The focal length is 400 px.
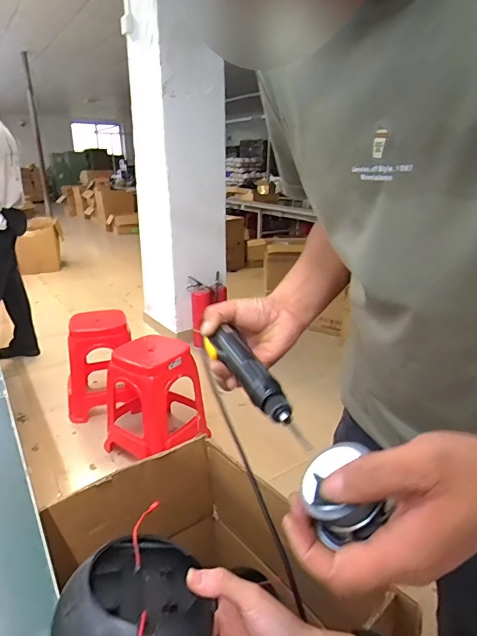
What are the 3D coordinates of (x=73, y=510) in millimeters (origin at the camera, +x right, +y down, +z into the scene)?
(-279, 326, 685)

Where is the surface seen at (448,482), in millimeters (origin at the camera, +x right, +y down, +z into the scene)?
(113, 88, 217)

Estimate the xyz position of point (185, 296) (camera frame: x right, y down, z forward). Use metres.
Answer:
(-0.349, -0.139, 2.663)

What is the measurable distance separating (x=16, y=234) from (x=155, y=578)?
2444mm

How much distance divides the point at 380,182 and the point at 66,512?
2.259 ft

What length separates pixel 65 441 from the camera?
1.818 meters

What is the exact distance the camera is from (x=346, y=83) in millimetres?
379

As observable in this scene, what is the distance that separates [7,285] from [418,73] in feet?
8.588

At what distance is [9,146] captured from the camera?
7.165 ft

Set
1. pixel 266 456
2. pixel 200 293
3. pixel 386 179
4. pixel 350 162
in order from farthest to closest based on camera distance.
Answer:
1. pixel 200 293
2. pixel 266 456
3. pixel 350 162
4. pixel 386 179

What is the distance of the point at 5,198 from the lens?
224.3cm

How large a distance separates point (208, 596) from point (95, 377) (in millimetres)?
2116

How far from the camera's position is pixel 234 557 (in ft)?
2.874

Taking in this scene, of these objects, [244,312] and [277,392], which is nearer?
[277,392]

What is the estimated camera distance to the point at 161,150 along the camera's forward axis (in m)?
2.527

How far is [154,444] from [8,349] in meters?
1.470

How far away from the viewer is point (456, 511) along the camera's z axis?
216 mm

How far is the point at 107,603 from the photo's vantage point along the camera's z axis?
32.2 cm

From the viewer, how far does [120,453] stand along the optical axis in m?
1.711

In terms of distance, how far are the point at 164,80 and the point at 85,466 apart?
2.178m

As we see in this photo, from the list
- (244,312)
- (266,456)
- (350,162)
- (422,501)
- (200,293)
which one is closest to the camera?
(422,501)

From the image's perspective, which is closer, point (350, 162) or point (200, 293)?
point (350, 162)

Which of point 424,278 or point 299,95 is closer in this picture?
point 424,278
